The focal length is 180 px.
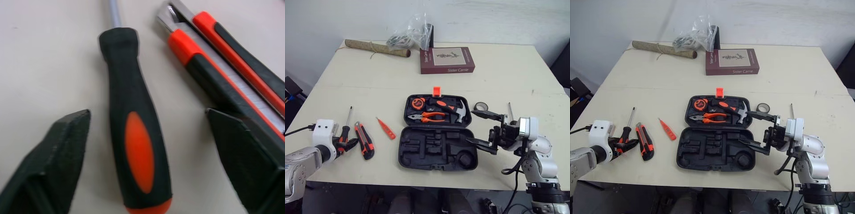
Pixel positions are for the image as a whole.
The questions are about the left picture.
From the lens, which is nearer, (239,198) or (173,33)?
(239,198)

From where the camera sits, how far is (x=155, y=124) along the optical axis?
86 millimetres

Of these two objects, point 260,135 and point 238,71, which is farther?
point 238,71

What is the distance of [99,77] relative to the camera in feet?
0.36

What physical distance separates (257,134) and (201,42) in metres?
0.07

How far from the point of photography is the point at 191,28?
0.11m

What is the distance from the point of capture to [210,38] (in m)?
0.10

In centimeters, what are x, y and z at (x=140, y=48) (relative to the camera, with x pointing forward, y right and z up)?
(11.2, -0.2, 3.8)

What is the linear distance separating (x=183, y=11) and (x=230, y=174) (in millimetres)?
99

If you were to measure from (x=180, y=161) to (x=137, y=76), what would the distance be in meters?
0.05

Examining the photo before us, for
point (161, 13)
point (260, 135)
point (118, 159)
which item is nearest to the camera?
point (260, 135)

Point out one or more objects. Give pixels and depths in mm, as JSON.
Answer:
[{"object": "black-and-orange screwdriver", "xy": [136, 147], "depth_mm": 81}]

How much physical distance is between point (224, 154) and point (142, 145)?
0.04 m

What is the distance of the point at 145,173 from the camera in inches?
3.08

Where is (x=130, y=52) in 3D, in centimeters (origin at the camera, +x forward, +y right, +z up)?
(9.8, -0.7, 3.0)

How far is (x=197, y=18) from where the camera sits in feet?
0.35

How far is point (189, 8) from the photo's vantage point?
0.11m

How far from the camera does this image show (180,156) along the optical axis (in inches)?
3.77
